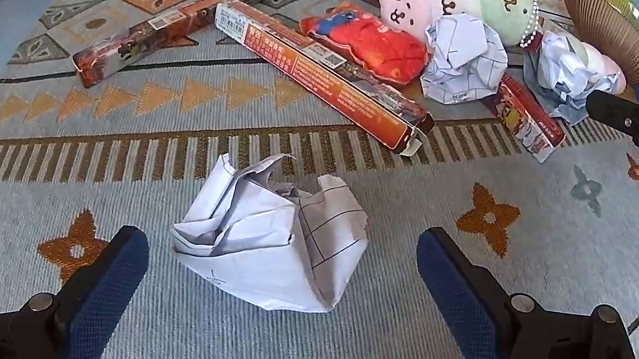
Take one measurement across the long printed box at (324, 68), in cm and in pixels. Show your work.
True size ~ 2.7 cm
Edges: (310, 91), (334, 53)
Apparent size = sqrt((334 - 310)**2 + (91 - 53)**2) = 45 px
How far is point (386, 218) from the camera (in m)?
0.152
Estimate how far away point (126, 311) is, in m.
0.116
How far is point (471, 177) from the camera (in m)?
0.169
